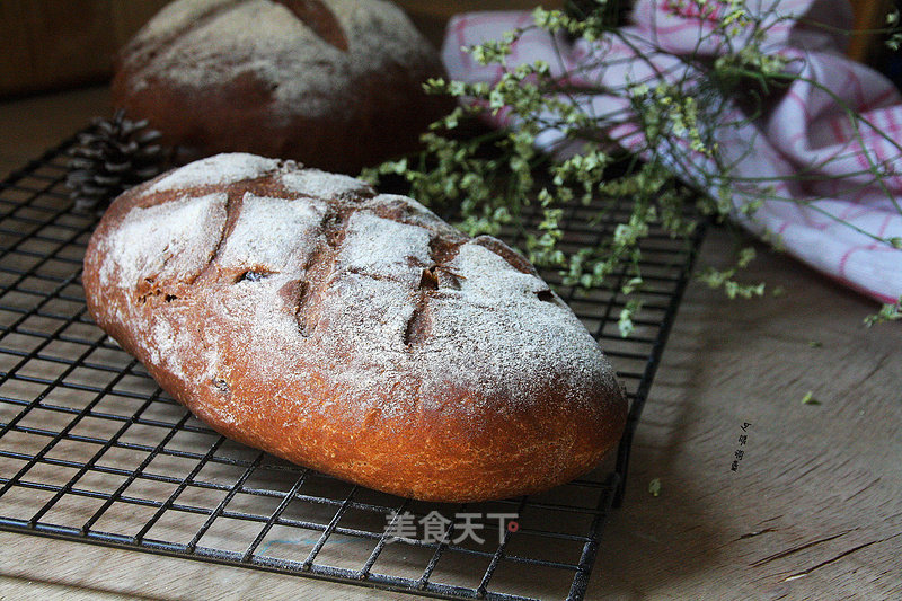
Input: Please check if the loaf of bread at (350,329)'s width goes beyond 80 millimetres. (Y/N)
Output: Y
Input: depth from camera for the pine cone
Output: 738 millimetres
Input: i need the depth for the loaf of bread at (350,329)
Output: 546 millimetres
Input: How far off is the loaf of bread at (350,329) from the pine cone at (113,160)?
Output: 246 millimetres
